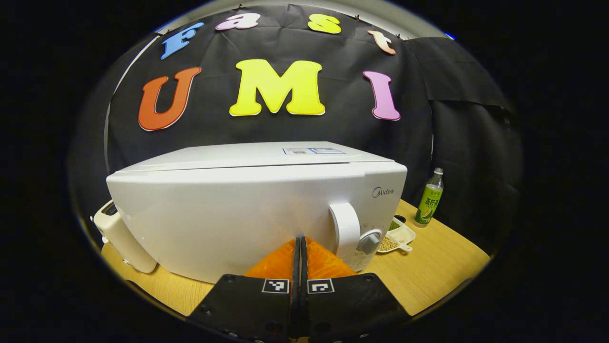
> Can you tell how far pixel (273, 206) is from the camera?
I'd say 12 cm.
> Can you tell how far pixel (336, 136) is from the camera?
I'd say 53 cm.
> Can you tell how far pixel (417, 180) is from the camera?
I'd say 67 cm.
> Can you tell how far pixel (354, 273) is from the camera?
I'd say 8 cm.
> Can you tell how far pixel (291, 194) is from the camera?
I'd say 12 cm.
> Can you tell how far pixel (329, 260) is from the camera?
I'd say 10 cm.
